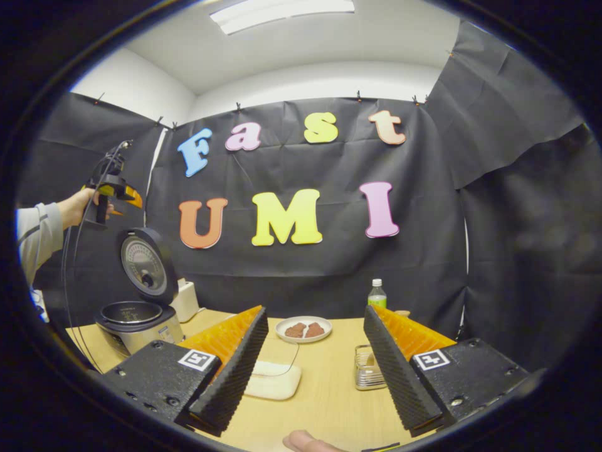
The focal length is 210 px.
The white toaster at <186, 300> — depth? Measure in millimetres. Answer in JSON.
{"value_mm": 707}

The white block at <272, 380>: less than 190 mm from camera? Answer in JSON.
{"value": false}

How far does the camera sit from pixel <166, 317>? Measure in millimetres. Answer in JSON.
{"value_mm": 388}

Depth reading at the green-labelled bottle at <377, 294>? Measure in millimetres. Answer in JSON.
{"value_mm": 577}

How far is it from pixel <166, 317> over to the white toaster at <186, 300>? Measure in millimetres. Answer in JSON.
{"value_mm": 358}

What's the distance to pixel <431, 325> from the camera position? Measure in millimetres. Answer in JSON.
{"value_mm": 744}

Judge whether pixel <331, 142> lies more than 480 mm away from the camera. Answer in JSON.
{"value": true}

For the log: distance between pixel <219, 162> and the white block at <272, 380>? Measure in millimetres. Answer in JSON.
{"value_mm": 1215}

